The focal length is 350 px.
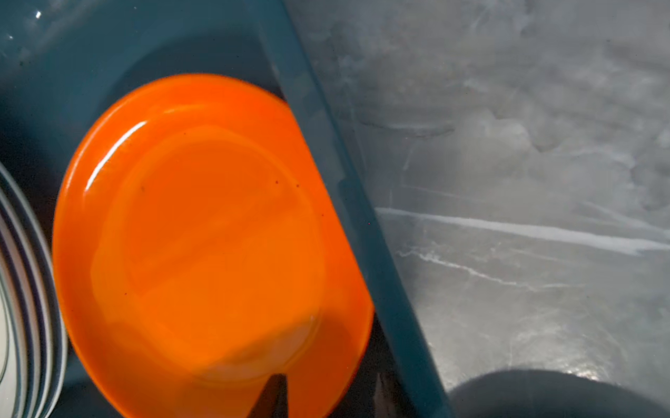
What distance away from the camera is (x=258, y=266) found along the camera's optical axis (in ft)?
0.501

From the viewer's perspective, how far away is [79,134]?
0.174m

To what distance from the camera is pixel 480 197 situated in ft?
0.462

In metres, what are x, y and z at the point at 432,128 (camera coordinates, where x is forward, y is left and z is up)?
(0.139, -0.038, 0.030)

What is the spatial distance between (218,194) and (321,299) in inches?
2.35

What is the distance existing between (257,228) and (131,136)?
63 mm

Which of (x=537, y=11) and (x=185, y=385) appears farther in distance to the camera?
(x=185, y=385)

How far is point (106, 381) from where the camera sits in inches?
6.30

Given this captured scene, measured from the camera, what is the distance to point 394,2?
133 millimetres

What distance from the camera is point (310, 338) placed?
15.1 centimetres

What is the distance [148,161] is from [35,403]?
0.132 meters

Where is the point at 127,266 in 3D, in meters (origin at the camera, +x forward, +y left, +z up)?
(0.161, 0.094, -0.024)

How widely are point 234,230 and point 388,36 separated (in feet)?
0.319

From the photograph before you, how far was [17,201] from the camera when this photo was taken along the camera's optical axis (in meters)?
0.163

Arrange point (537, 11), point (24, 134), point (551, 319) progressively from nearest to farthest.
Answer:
point (537, 11)
point (551, 319)
point (24, 134)

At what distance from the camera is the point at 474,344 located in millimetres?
154

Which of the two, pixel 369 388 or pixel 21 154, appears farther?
pixel 21 154

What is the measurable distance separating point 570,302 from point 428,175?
0.235 feet

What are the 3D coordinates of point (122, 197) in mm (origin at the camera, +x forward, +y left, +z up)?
(154, 93, 5)

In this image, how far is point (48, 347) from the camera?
17.0 centimetres

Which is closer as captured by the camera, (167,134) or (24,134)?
(167,134)

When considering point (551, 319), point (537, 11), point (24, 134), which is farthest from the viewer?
point (24, 134)

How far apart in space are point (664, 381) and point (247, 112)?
184mm
